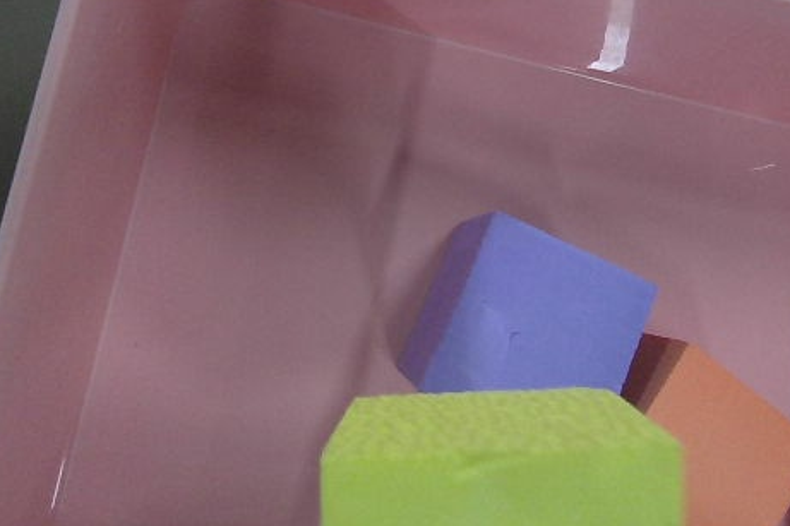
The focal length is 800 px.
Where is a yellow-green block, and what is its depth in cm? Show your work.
Location: (489, 480)
Opposite edges: (321, 479), (682, 479)
Size in the image = 682 - 321 = 361 px
Physical size ≈ 5.1 cm
Distance from the camera = focal length * physical size / size in the image = 800 * 5.1 / 361 = 11.3 cm
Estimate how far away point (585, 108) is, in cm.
32.8
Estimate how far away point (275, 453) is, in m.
0.287
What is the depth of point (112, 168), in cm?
25.3
